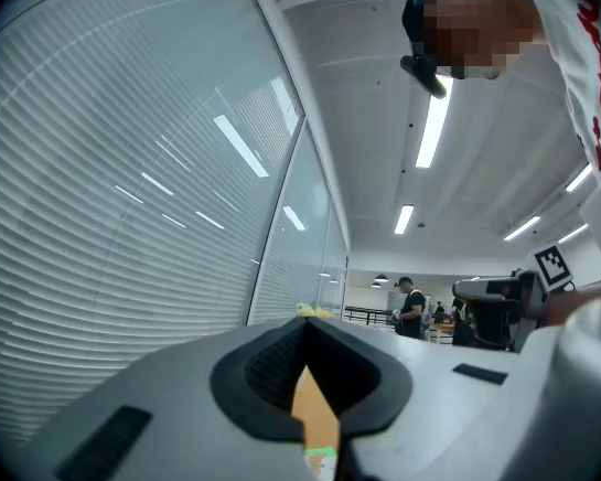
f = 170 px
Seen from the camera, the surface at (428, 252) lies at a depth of 373.1 centimeters.
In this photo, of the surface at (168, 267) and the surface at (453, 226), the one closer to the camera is the surface at (168, 267).
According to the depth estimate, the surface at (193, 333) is 40.4 centimeters from the camera.
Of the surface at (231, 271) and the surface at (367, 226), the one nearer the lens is the surface at (231, 271).
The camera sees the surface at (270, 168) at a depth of 73.3 centimeters.
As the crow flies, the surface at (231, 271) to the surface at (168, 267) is 22.9 centimeters.
